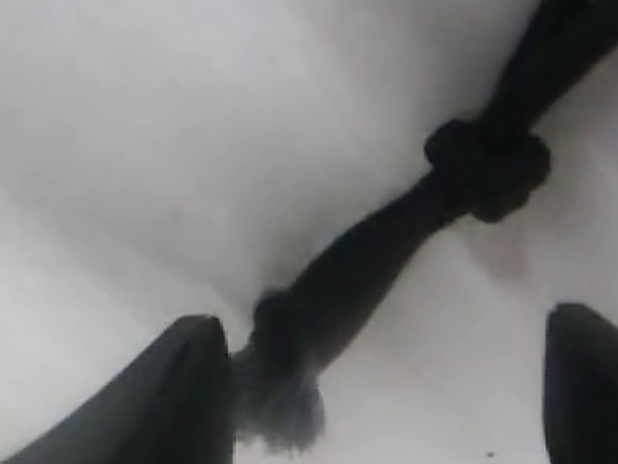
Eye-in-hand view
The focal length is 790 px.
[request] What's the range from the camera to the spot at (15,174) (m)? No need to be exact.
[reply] 0.15 metres
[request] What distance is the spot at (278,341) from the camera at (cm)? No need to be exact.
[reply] 15 centimetres
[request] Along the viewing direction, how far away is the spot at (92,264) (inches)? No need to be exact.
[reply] 6 inches
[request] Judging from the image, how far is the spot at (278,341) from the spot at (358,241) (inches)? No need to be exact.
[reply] 1 inch
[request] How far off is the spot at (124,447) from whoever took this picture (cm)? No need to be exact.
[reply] 8 centimetres
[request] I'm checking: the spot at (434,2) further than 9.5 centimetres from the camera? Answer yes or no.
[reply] Yes
